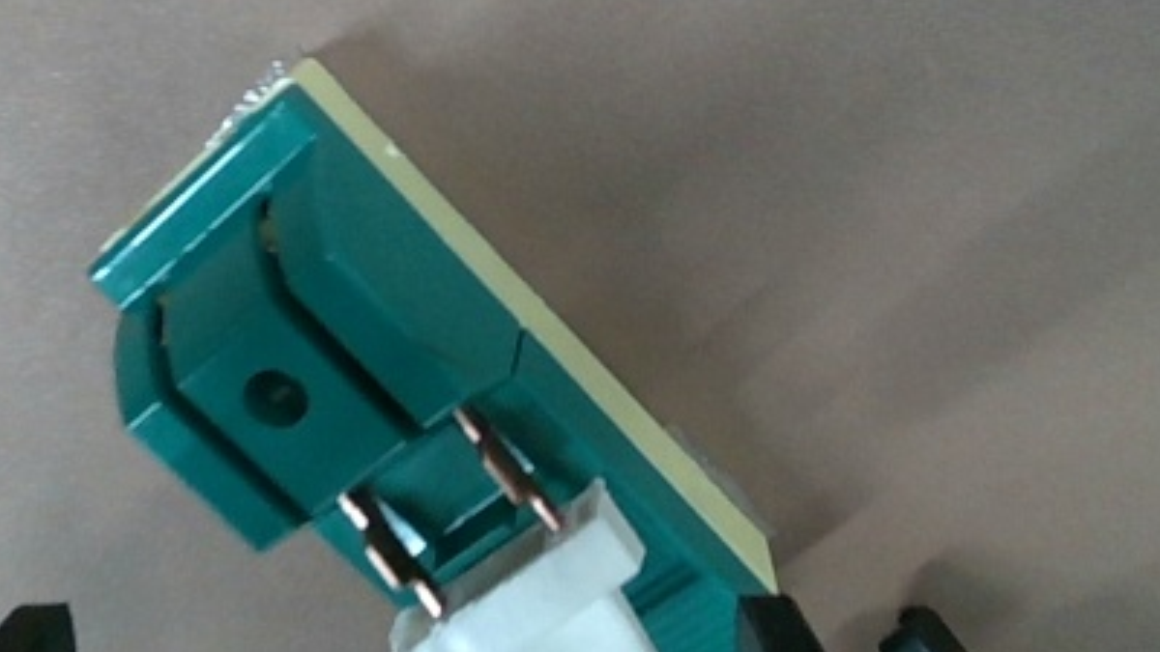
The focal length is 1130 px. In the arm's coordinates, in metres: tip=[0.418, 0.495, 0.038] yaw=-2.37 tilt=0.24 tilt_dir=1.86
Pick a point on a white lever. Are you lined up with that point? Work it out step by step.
White lever: pixel (535, 641)
Where the gripper would land: (408, 618)
Offset right in the picture ≈ 0.018 m
Offset up in the picture ≈ -0.001 m
Picture right, in the arm's axes = (cos(yaw), sin(yaw)) = (cos(-2.37), sin(-2.37)) = (-0.717, -0.697)
Picture up, in the arm's axes = (-sin(yaw), cos(yaw)) = (0.697, -0.717)
Move = offset right × picture right + offset up × picture up = 0.018 × (-0.717, -0.697) + (-0.001) × (0.697, -0.717) = (-0.014, -0.012) m
Goal = tip + move = (0.418, 0.495) + (-0.014, -0.012) = (0.404, 0.483) m
Distance to move = √((-0.014)² + (-0.012)²) = 0.018 m
Lined up (within 0.02 m)? 0.018 < 0.02, so yes
